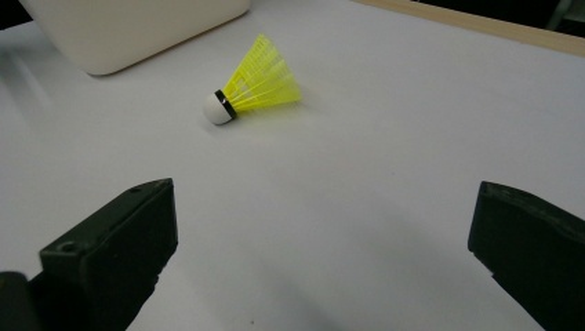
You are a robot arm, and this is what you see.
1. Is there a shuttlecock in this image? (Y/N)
Y.
